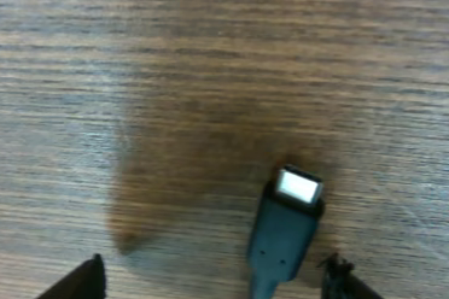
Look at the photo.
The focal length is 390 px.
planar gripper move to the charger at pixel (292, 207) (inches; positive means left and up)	-1, +1
